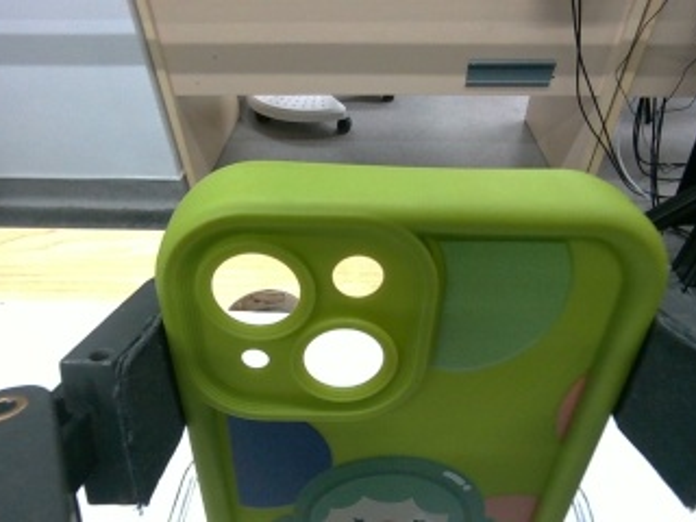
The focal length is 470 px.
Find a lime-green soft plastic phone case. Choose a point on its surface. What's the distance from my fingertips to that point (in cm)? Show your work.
Where the fingertips would meet: pixel (386, 288), depth ~ 11.2 cm
Lime-green soft plastic phone case: pixel (486, 331), depth ~ 6.5 cm
Forward = object depth - fingertip depth = 6.5 - 11.2 = -4.7 cm
Right of the fingertips ~ 1.0 cm
Down from the fingertips ~ 0.3 cm
Distance = sqrt(forward**2 + right**2 + down**2) = sqrt((-4.7)**2 + 1.0**2 + 0.3**2) = 4.8 cm
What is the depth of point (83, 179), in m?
1.455
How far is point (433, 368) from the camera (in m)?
0.069
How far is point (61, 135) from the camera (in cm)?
135.7
